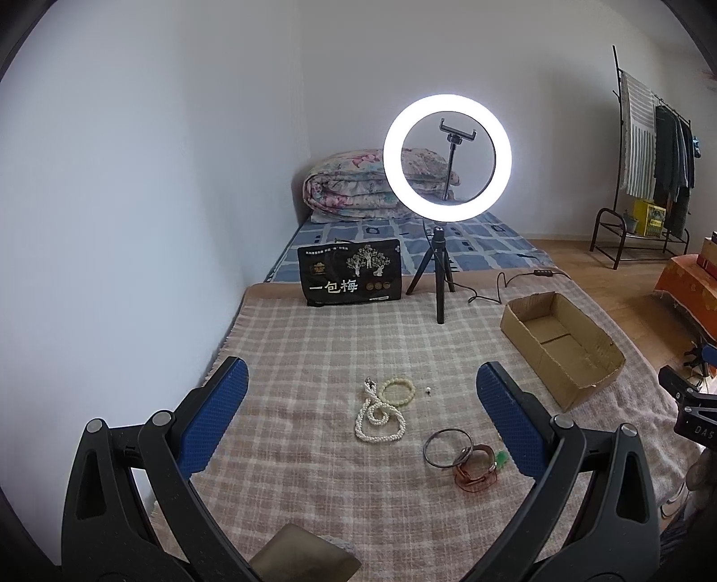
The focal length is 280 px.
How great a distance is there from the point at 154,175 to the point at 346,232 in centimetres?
87.1

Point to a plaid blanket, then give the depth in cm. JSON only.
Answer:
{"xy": [314, 340], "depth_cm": 55.3}

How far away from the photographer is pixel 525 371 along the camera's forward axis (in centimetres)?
42.1

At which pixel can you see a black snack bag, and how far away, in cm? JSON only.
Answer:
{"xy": [350, 273], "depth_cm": 63.8}

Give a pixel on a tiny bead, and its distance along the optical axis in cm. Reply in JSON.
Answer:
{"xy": [429, 391], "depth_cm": 42.2}

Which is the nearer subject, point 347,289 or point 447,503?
point 447,503

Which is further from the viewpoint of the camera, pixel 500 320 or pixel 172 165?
pixel 500 320

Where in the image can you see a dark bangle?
(446, 448)

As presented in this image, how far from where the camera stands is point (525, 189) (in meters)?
1.654

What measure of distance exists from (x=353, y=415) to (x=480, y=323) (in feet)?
1.127

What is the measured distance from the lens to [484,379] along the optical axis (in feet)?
0.333

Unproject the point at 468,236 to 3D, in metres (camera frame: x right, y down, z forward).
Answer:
(0.444, -0.188, 1.060)

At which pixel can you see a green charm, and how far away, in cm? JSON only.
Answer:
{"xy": [501, 458], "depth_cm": 29.2}

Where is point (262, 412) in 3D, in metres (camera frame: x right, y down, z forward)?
(-0.157, 0.211, 0.393)

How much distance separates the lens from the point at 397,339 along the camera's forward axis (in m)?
0.543

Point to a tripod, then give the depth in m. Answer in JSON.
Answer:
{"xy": [442, 287], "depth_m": 0.587}

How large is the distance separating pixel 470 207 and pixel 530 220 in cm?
167.0

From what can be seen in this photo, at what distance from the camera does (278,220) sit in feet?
3.301

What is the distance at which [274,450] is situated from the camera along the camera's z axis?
1.104ft

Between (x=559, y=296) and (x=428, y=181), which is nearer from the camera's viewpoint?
(x=559, y=296)

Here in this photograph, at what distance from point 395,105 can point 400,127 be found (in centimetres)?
129.1

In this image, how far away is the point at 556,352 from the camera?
44.4 centimetres

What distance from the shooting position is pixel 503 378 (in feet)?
0.296
